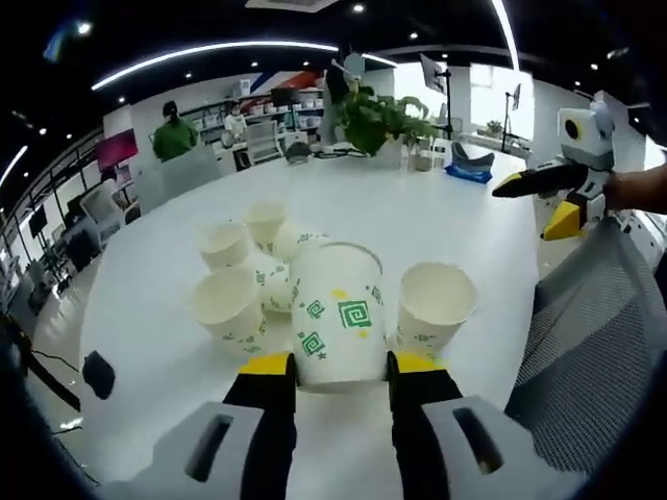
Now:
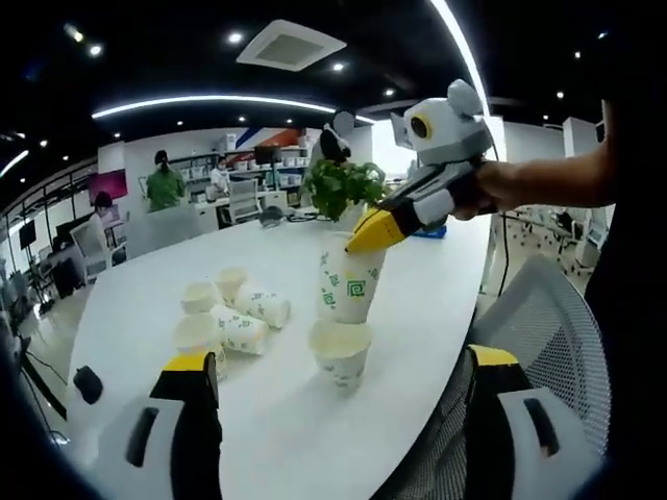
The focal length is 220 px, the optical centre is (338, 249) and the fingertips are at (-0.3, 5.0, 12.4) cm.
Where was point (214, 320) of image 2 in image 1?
[251, 274]
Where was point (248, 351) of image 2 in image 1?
[299, 312]
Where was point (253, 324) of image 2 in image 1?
[306, 275]
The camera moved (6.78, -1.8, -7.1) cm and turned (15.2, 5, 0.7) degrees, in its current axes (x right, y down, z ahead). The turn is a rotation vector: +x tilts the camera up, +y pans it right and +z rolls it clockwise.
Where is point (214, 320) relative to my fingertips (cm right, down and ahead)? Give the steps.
In image 1: (251, 274)
Lens distortion: too large to triangulate
Depth ≈ 25.5 cm
Right of the camera ≈ -16.8 cm
Down from the camera ≈ 9.6 cm
From the fingertips = (right, down, depth) − fingertips = (-16.8, 9.6, 25.5) − (-0.3, 5.0, 12.4) = (-16.5, 4.6, 13.1) cm
Would closing now pinch that exact spot? no
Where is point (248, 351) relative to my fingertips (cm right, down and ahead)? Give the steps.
In image 1: (299, 312)
Lens distortion: too large to triangulate
Depth ≈ 27.8 cm
Right of the camera ≈ -13.2 cm
Down from the camera ≈ 14.9 cm
From the fingertips = (right, down, depth) − fingertips = (-13.2, 14.9, 27.8) − (-0.3, 5.0, 12.4) = (-12.9, 9.9, 15.4) cm
Would closing now pinch that exact spot? no
